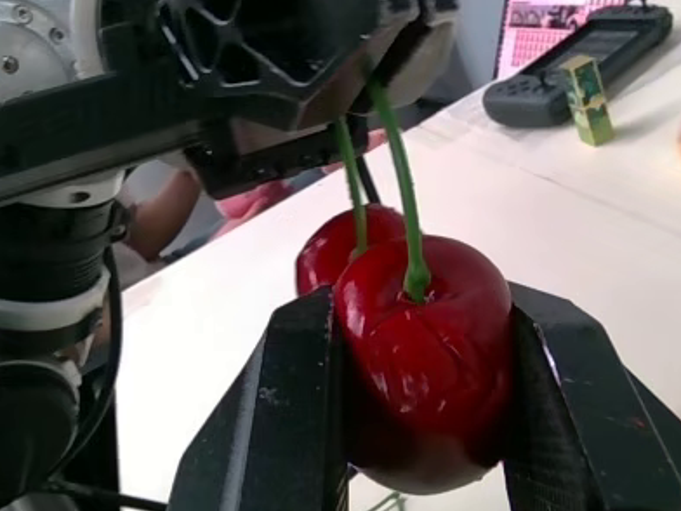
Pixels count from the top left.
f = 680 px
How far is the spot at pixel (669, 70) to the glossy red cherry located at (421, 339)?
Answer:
63.1 centimeters
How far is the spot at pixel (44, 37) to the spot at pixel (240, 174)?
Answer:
11.1 centimeters
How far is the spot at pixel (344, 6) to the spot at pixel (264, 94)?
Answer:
2.9 centimeters
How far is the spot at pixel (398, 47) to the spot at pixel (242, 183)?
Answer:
5.9 centimeters
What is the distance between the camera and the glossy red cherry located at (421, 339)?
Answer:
7.4 centimeters
